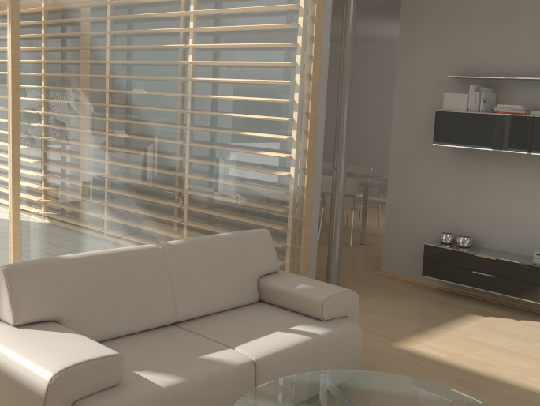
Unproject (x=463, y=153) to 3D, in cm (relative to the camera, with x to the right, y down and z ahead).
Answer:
(177, -45, 630)

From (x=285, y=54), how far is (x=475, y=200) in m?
2.20

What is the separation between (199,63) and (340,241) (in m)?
2.21

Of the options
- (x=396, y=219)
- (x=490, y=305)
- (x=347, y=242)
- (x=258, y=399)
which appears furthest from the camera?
(x=347, y=242)

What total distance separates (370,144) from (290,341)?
828 centimetres

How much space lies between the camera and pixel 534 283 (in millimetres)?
5610

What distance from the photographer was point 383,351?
479cm

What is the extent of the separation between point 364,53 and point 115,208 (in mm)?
7869

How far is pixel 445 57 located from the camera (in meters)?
6.36

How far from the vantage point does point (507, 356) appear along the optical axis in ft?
15.7

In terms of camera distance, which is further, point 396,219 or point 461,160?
point 396,219

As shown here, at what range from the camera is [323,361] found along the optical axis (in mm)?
3788

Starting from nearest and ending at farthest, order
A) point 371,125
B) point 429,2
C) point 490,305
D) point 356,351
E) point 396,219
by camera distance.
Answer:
point 356,351 < point 490,305 < point 429,2 < point 396,219 < point 371,125

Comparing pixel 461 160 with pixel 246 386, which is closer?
pixel 246 386

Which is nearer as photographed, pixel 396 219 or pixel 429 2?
pixel 429 2

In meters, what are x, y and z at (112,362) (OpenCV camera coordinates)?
(-0.66, 0.67, 2.97)

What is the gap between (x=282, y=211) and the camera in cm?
576

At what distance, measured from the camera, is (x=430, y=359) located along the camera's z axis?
467cm

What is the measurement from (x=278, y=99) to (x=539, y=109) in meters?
2.21

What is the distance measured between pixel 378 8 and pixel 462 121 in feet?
6.96

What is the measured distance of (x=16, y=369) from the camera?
2932 mm

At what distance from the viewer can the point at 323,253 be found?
307 inches

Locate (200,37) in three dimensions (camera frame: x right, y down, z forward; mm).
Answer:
(-481, -1148, 4895)
